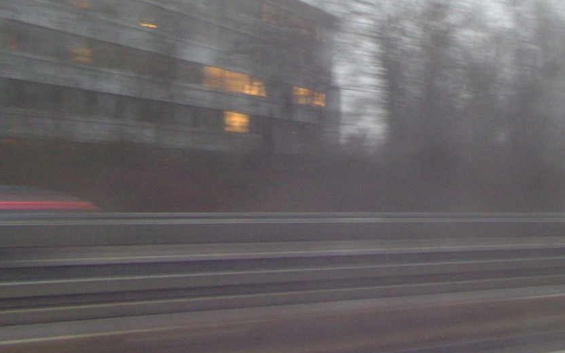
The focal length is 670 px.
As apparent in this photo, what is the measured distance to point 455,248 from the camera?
7.82m

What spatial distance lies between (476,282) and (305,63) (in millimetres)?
22318

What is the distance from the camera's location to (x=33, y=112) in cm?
2173

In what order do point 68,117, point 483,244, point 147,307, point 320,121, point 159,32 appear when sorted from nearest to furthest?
point 147,307
point 483,244
point 68,117
point 159,32
point 320,121

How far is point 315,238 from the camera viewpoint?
6.48m

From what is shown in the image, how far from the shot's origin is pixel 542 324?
6.86 metres

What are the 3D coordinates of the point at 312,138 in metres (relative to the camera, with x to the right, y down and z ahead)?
(1.43, -1.66, 30.67)

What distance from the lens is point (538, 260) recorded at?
738 cm

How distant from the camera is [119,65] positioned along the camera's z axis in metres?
24.2

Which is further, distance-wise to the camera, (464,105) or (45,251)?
(464,105)

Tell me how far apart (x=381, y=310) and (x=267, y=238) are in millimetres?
2006

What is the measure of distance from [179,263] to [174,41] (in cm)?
2029

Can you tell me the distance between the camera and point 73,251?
227 inches

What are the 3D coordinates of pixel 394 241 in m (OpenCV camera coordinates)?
(1.17, 0.65, 6.86)

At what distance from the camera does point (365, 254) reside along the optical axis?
7.32m

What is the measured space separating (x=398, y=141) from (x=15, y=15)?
15.9 m

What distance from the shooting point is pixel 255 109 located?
94.7ft

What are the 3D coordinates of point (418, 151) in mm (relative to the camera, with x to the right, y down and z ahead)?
(5952, -1080, 28713)

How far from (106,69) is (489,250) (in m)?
19.1

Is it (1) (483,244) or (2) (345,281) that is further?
(1) (483,244)

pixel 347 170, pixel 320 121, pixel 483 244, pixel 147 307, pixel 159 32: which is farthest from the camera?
pixel 347 170

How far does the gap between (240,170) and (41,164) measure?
25.3ft

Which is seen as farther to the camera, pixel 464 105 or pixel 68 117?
pixel 464 105
